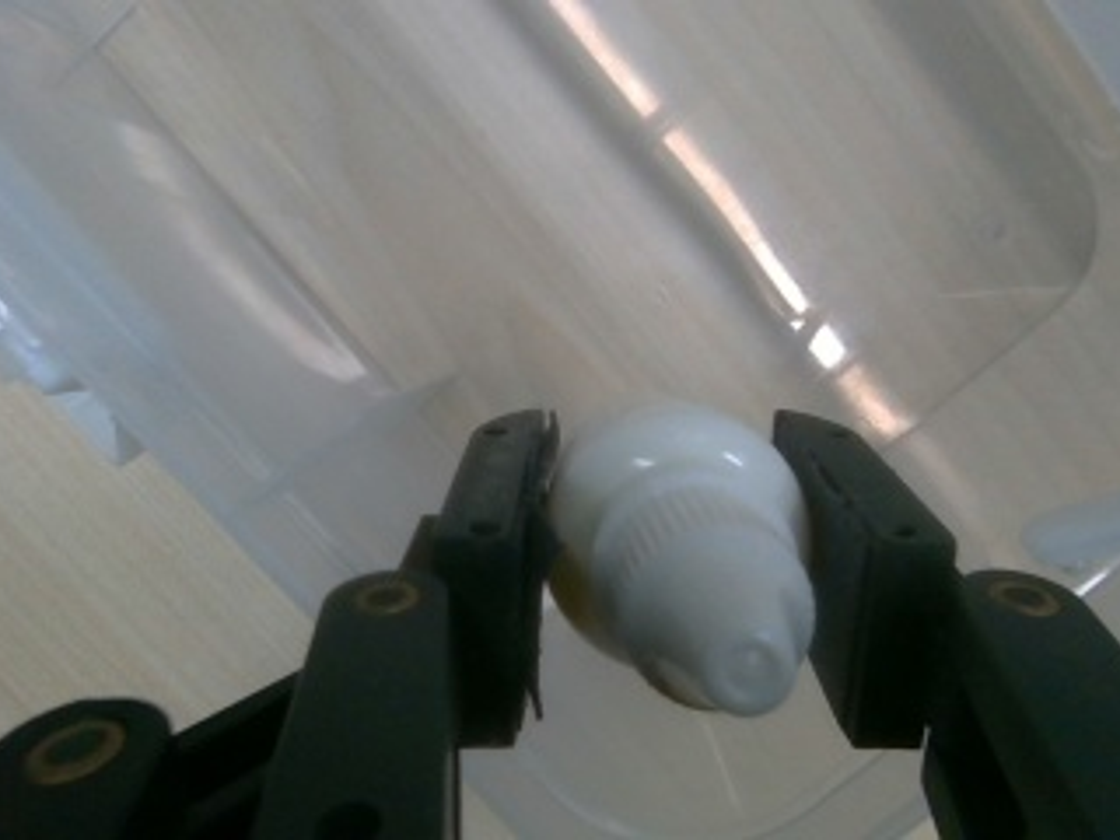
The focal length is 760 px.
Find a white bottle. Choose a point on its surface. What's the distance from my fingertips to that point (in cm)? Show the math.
Where the fingertips would meet: at (646, 478), depth: about 11.2 cm
White bottle: at (684, 558), depth: about 7.3 cm
Ahead = object depth - fingertip depth = 7.3 - 11.2 = -3.9 cm
Right of the fingertips: about 0.1 cm
Down from the fingertips: about 0.5 cm
Straight-line distance = sqrt(ahead^2 + right^2 + down^2) = sqrt((-3.9)^2 + 0.1^2 + 0.5^2) = 3.9 cm
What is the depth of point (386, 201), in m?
0.20
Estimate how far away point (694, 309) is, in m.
0.20
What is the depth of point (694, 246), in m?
0.20
